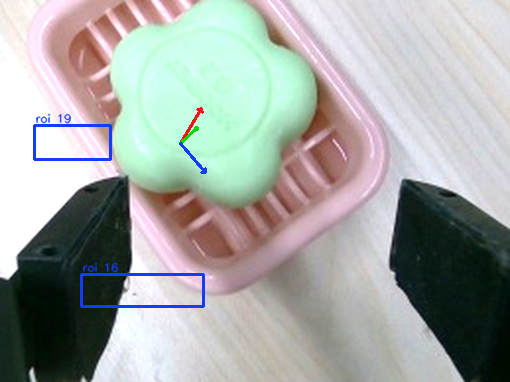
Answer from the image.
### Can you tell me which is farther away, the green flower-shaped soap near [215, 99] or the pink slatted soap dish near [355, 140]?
the pink slatted soap dish

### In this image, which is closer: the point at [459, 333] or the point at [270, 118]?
the point at [459, 333]

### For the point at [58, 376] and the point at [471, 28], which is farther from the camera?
the point at [471, 28]

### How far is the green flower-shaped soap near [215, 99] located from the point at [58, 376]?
0.082 m

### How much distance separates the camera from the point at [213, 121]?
0.123 m

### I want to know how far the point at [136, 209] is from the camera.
0.137 m

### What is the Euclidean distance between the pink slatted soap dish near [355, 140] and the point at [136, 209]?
0.076 m

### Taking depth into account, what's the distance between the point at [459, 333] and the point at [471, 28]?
0.144 m

